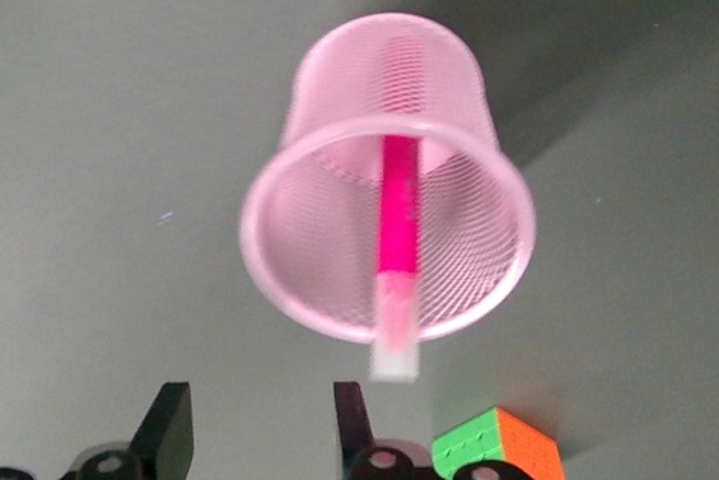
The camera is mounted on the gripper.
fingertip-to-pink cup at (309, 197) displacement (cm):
right 1.5; up 6.4; forward 7.9
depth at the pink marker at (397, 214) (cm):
21.3
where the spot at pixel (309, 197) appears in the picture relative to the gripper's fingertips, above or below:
above
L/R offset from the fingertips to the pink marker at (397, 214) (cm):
right 4.6
